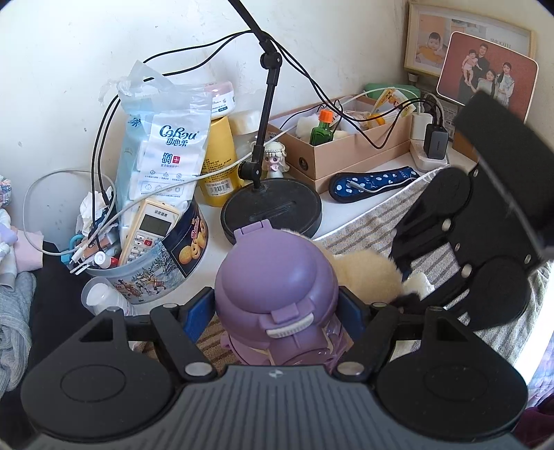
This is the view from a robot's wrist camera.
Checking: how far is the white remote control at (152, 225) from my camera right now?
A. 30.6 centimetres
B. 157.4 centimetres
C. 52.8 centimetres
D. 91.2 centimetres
A
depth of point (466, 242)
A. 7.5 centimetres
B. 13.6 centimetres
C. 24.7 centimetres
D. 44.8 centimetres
B
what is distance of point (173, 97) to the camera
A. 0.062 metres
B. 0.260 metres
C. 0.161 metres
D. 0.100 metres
B
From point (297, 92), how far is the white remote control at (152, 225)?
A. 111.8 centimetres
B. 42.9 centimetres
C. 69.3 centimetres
B
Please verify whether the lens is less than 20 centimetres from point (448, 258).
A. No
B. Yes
A
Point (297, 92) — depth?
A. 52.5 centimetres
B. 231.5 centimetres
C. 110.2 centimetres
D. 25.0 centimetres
A
